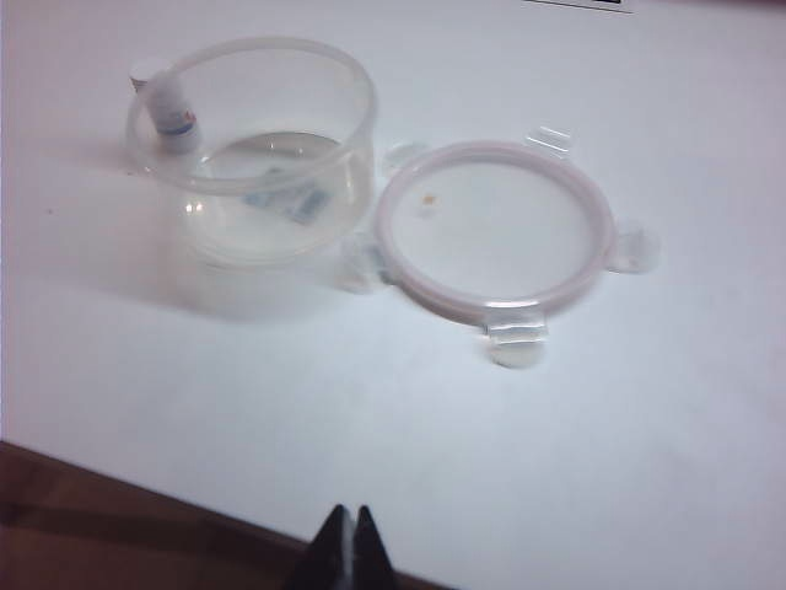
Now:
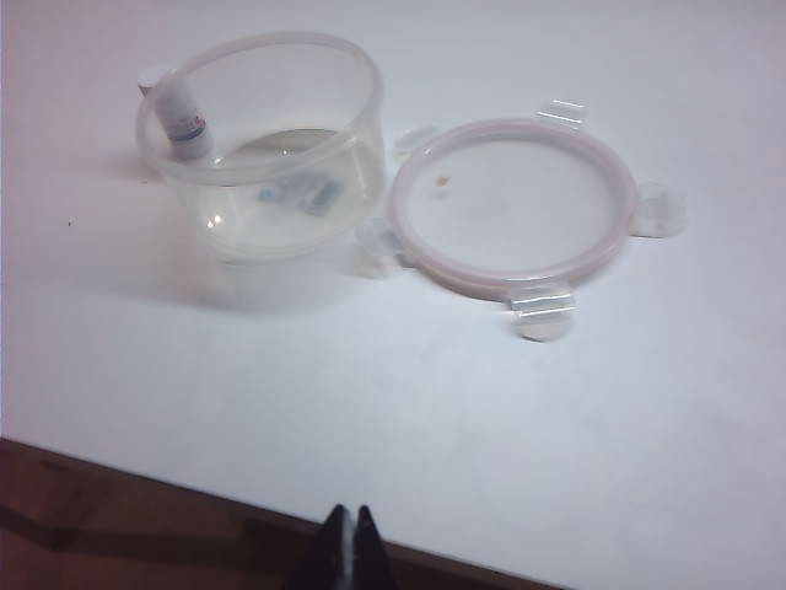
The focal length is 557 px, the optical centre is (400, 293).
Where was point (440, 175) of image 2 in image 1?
[427, 193]
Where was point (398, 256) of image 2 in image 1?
[381, 272]
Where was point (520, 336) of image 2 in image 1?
[493, 361]
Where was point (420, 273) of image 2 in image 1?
[401, 291]
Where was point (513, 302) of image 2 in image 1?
[490, 328]
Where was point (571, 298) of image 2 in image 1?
[544, 327]
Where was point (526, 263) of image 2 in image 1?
[504, 290]
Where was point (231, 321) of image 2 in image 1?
[211, 326]
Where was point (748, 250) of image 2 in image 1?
[714, 293]
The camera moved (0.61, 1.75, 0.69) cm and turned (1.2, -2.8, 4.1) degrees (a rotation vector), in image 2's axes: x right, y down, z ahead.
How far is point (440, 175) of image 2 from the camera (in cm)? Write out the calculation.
Same point in image 1: (427, 193)
Lens distortion: small
Without the rotation = (427, 193) rotated by (-1.2, 2.8, -4.1) degrees = (447, 202)
Shift in y = 202 - 175 = 27 px
Pixels from centre = 202 - 293 = -91 px
Depth = (focal length · move down - pixels from centre · move ahead) / shift = (557 · 1.75 - (-91) · 0.69) / 27 = (974.75 - (-62.79)) / 27 = 1037.54 / 27 = 38.4 cm
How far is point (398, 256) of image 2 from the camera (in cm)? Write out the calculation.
Same point in image 1: (381, 272)
Lens distortion: small
Without the rotation = (381, 272) rotated by (-1.2, 2.8, -4.1) degrees = (407, 284)
Shift in y = 284 - 256 = 28 px
Pixels from centre = 284 - 293 = -9 px
Depth = (focal length · move down - pixels from centre · move ahead) / shift = (557 · 1.75 - (-9) · 0.69) / 28 = (974.75 - (-6.21)) / 28 = 980.96 / 28 = 35.0 cm
